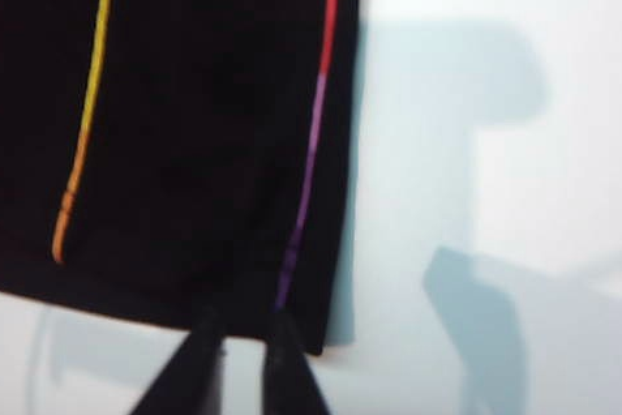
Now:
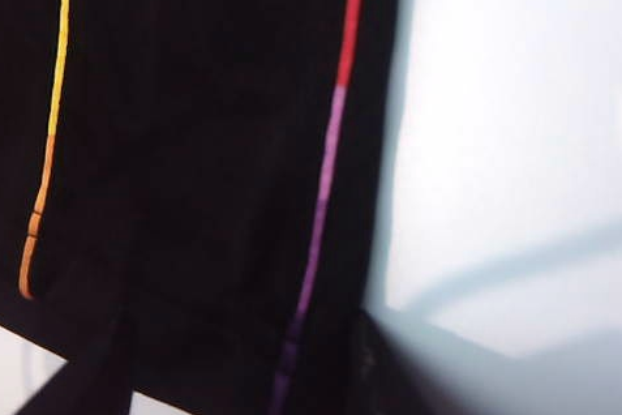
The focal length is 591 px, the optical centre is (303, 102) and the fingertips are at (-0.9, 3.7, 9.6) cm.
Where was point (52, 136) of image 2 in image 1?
[85, 131]
